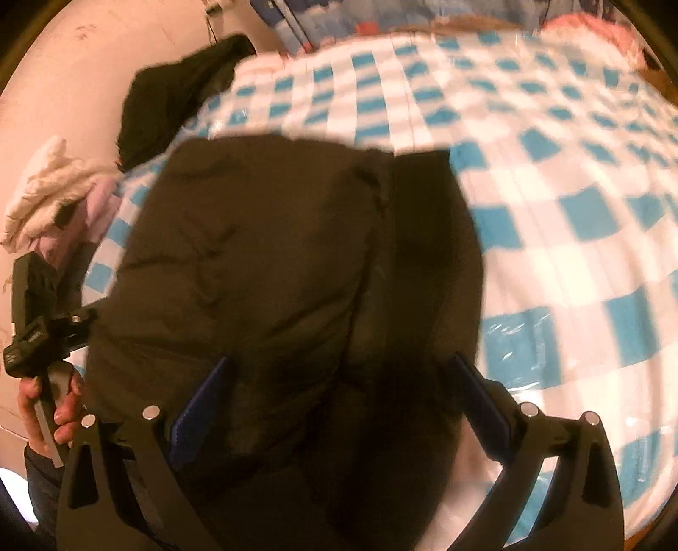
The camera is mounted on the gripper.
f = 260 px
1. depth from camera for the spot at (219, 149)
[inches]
7.7 inches
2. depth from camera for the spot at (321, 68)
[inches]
20.3 inches
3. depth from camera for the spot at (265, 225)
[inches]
6.4 inches
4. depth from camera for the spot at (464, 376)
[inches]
3.6 inches
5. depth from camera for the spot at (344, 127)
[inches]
14.8 inches
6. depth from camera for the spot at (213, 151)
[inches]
7.7 inches
